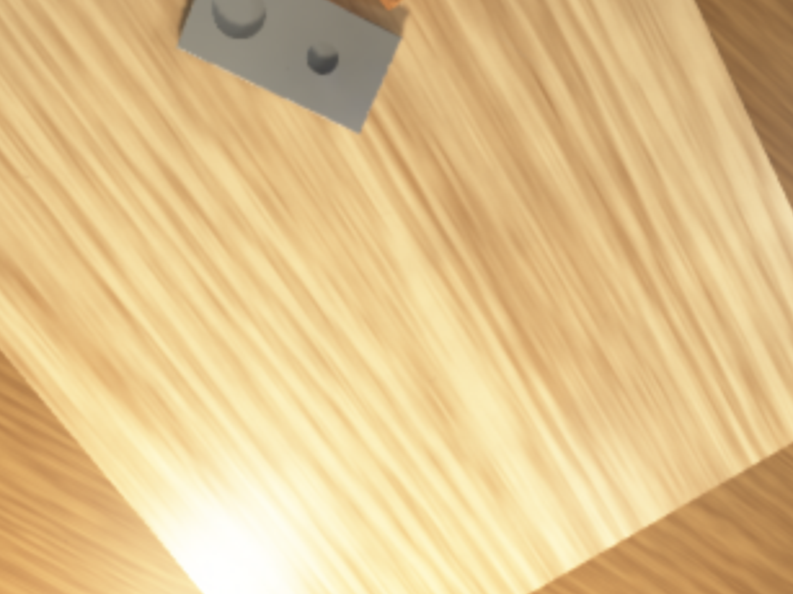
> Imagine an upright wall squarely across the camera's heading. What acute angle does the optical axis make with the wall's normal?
75°
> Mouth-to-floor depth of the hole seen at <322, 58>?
0.2 in
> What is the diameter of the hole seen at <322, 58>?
0.5 in
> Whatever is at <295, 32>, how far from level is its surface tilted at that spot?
1°
